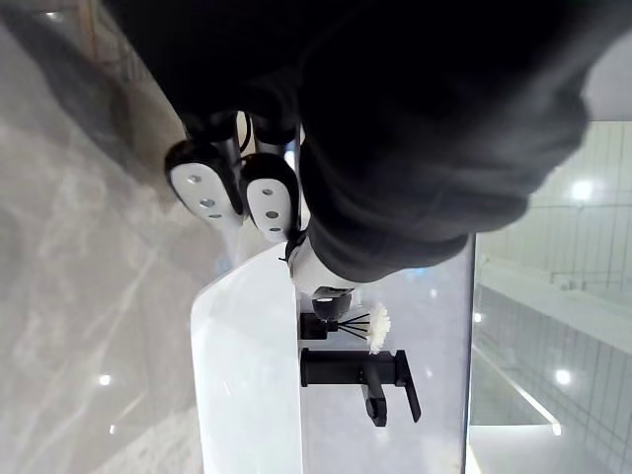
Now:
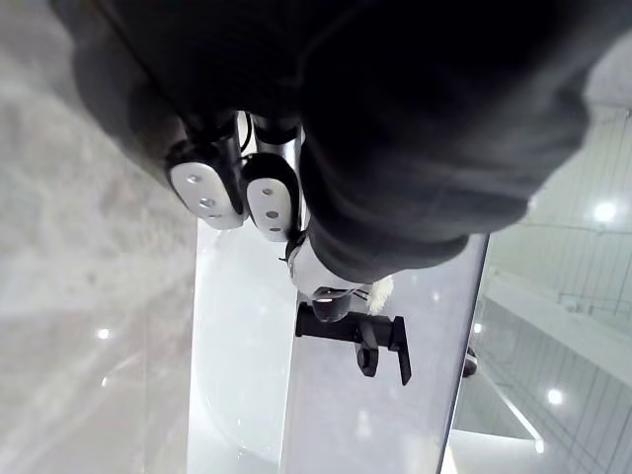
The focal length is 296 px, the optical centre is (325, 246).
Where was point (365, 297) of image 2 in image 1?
[365, 337]
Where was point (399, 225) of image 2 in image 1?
on the gripper
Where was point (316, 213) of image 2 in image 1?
on the gripper
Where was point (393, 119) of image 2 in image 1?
on the gripper
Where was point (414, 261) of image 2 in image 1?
on the gripper
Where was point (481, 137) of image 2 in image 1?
on the gripper
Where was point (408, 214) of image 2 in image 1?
on the gripper
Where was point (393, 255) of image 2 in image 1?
on the gripper
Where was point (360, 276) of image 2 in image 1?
on the gripper
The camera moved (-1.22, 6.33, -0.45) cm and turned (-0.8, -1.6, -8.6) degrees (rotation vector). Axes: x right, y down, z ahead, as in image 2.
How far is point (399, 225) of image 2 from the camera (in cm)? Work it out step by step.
Match in image 1: it moves with the camera, so can't triangulate
Estimated depth ≈ 7.6 cm
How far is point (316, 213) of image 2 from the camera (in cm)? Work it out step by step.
Match in image 1: it moves with the camera, so can't triangulate
Estimated depth ≈ 8.0 cm
